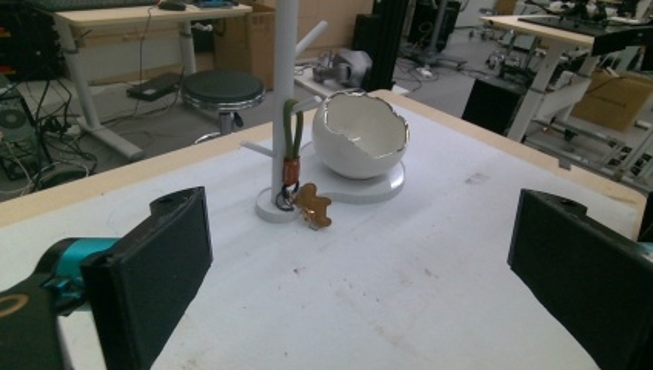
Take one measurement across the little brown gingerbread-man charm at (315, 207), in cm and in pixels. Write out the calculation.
Actual size ≈ 5.4 cm
Opposite edges: (298, 191), (330, 222)
Size in the image = √((330 - 298)² + (222 - 191)²) = 45 px
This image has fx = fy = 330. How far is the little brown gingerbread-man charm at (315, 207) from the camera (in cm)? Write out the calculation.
Depth = focal length × actual size / size in the image = 330 × 5.4 / 45 = 39.6 cm
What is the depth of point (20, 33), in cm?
192.9
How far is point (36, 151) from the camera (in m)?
1.359
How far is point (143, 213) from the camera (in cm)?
39.5
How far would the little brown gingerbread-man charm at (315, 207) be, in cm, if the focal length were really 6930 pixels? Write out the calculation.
Depth = focal length × actual size / size in the image = 6930 × 5.4 / 45 = 831.6 cm
